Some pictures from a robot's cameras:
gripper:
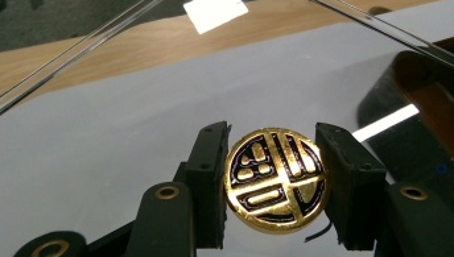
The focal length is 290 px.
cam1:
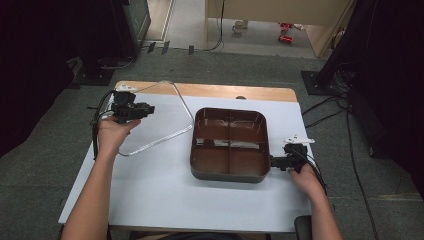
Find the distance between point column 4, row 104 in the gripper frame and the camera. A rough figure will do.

26 centimetres

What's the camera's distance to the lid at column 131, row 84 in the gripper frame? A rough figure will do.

28 centimetres

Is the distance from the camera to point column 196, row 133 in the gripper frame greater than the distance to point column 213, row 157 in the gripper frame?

yes

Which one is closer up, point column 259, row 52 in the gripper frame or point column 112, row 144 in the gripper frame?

point column 112, row 144 in the gripper frame

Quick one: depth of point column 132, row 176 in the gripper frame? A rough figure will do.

23 centimetres

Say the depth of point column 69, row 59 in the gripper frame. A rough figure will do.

29 centimetres

